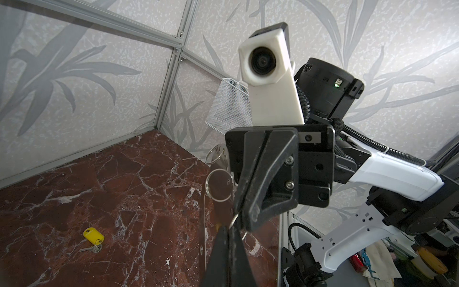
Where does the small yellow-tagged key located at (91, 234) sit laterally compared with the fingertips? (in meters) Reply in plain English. Relative to the jaws, the side-to-side position of the small yellow-tagged key located at (91, 234) is 0.315 meters to the left.
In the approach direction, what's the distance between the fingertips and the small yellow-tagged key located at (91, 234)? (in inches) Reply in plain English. Looking down the gripper's axis, the fingertips are behind the small yellow-tagged key located at (91, 234) by 7.3 inches.
